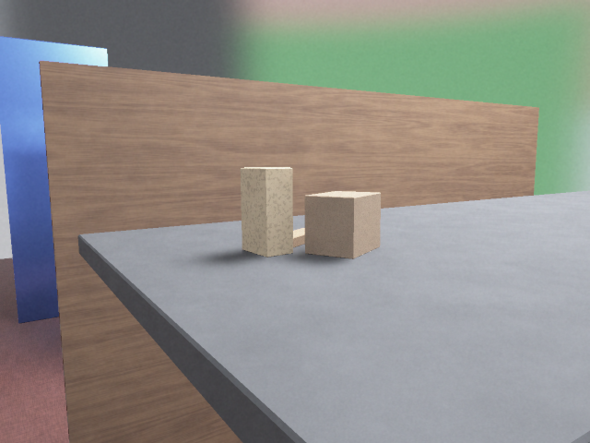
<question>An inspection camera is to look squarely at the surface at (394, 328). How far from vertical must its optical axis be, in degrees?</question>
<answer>0 deg</answer>
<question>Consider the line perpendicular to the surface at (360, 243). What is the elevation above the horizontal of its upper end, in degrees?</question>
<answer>0 deg</answer>
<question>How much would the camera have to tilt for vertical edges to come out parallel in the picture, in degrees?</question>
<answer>8 deg</answer>
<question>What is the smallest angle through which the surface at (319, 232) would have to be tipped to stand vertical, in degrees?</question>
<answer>0 deg</answer>
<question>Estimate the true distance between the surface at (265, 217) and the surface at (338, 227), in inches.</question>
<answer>3.2 inches</answer>
